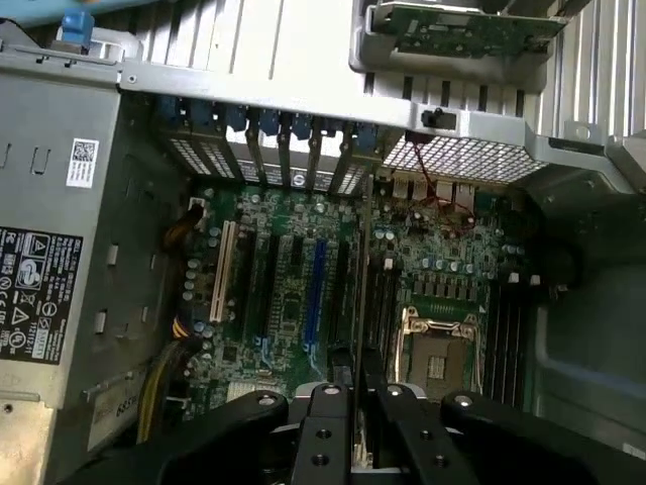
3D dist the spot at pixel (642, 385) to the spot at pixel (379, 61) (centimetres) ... 34.1
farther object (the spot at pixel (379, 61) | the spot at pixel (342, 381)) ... spot at pixel (379, 61)
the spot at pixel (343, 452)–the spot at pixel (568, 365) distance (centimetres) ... 31.7
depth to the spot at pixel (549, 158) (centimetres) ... 23.8
